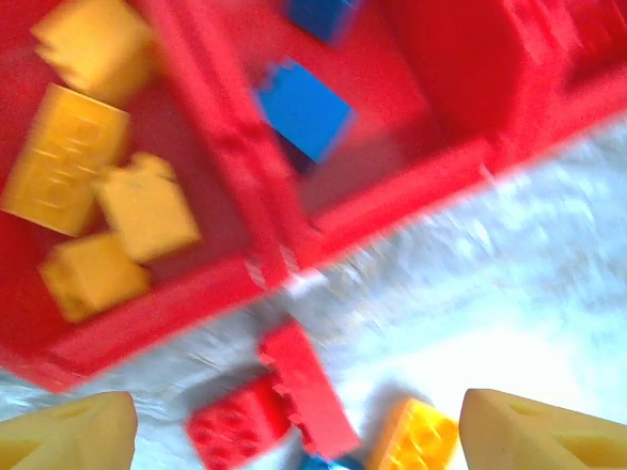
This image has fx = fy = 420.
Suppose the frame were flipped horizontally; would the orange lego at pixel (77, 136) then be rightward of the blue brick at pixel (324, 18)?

yes

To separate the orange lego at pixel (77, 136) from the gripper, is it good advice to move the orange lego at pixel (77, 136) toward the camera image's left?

yes

